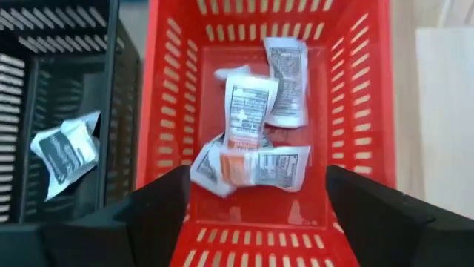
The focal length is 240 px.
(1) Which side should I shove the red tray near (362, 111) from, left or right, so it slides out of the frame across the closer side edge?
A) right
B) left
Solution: B
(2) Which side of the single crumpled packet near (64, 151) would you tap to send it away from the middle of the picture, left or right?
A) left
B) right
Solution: B
